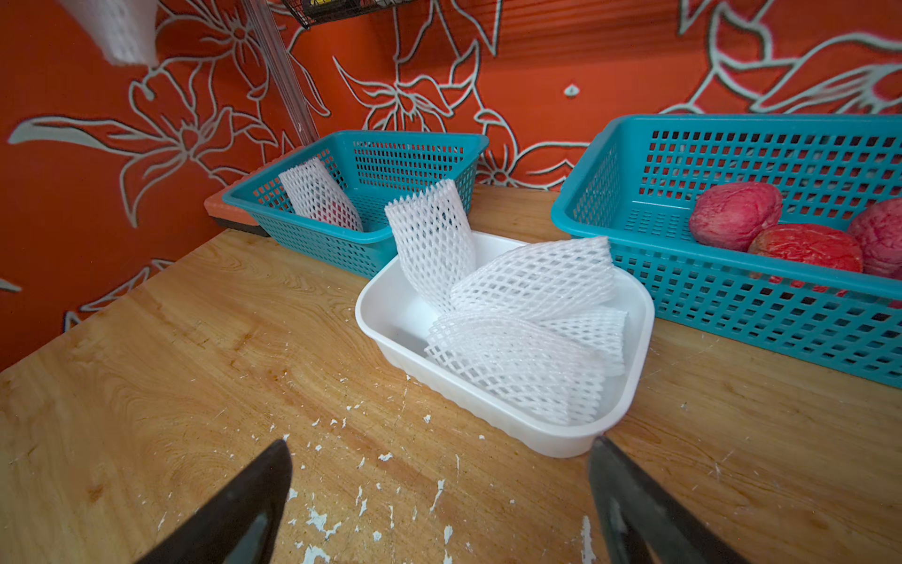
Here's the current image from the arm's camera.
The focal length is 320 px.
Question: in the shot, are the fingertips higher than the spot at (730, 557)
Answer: Yes

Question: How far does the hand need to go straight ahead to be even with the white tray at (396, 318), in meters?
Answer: 0.238 meters

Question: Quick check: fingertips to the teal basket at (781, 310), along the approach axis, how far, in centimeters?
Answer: 13.8 centimeters

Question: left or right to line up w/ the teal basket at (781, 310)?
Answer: Right

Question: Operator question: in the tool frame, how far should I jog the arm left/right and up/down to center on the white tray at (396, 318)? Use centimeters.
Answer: Left by 5.4 centimeters / down by 11.4 centimeters

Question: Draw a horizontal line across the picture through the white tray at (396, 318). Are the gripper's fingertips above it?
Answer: No

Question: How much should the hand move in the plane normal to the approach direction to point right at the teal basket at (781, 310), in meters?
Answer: Right by 0.251 meters / down by 0.039 meters

